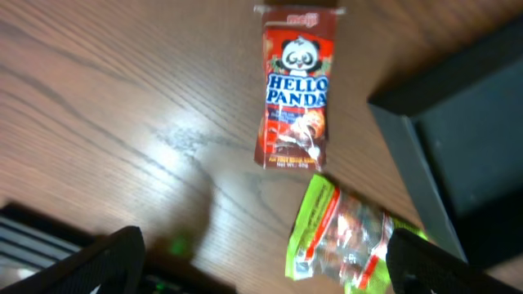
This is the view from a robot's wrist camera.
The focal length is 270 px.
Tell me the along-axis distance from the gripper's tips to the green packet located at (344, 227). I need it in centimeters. Roughly 16.0 centimeters ahead of the tips.
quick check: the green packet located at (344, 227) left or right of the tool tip Looks like right.
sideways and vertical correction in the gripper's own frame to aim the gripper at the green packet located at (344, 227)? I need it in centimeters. Shift 9.3 centimeters to the right and 14.2 centimeters down.
